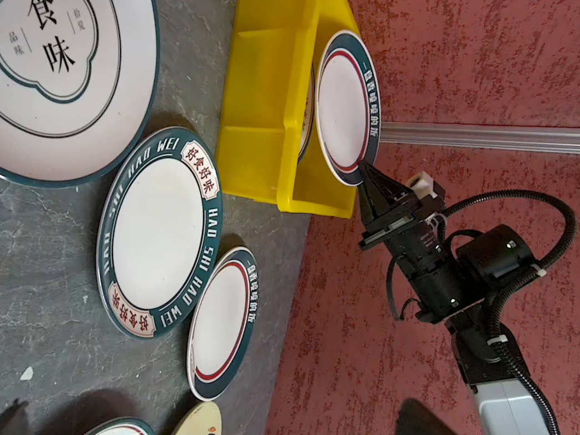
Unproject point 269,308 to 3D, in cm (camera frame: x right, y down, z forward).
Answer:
(-4.1, 15.0, 66.9)

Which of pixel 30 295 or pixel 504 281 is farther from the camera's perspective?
pixel 504 281

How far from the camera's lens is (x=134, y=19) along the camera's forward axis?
0.26m

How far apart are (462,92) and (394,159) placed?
7.62 inches

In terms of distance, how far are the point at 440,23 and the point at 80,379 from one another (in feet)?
2.04

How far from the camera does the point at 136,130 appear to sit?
26.5cm

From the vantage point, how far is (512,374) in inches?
17.95

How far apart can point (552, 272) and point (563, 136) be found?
235mm

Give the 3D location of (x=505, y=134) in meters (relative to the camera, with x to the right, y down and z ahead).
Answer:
(0.408, -0.154, 0.836)

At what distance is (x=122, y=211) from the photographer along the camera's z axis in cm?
27.9

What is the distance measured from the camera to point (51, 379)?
242 millimetres

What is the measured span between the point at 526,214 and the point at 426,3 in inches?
17.66

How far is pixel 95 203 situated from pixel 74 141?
5.0cm

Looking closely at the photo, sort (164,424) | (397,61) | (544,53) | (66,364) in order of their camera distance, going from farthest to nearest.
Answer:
1. (397,61)
2. (544,53)
3. (164,424)
4. (66,364)

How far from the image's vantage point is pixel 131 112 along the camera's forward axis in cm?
26.3

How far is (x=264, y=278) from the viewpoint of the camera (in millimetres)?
618

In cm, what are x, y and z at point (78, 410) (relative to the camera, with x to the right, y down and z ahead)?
(-16.8, 14.4, 27.2)

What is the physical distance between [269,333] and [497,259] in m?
0.37

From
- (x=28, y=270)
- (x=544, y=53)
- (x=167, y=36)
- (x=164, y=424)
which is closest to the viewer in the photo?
(x=28, y=270)

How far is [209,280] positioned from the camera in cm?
40.8

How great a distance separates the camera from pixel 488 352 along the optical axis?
457mm

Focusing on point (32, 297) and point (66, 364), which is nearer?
point (32, 297)

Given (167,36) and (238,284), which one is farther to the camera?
(238,284)
